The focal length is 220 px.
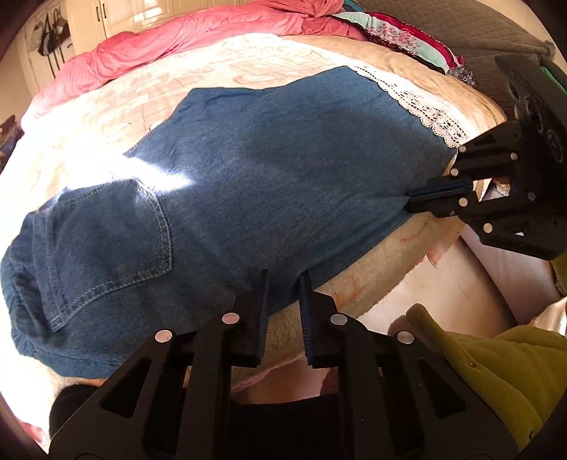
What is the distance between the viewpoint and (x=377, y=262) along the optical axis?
150 mm

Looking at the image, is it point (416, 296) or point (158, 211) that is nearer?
point (158, 211)

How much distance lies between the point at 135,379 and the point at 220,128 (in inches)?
7.30

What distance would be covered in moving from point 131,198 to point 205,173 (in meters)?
0.062

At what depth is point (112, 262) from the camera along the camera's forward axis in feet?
0.351

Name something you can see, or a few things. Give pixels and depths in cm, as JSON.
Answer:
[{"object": "pants", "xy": [248, 184], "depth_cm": 14.6}, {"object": "bed", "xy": [220, 67], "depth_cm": 33.9}]

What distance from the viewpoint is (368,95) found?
0.217 meters

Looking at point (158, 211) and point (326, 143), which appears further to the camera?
point (326, 143)

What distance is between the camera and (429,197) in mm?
139

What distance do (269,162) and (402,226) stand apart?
0.119 m

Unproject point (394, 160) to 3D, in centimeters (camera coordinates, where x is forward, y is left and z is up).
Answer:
(17.3, -10.1, 5.9)

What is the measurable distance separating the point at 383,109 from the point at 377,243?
6.47 inches

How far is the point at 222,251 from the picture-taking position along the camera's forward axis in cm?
12.5

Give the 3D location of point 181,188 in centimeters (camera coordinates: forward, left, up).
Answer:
(14.1, 7.2, 2.6)

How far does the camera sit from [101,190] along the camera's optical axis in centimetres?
13.2

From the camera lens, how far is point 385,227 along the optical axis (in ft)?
0.484

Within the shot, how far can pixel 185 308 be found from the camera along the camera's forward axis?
108mm

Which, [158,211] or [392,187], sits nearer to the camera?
[158,211]
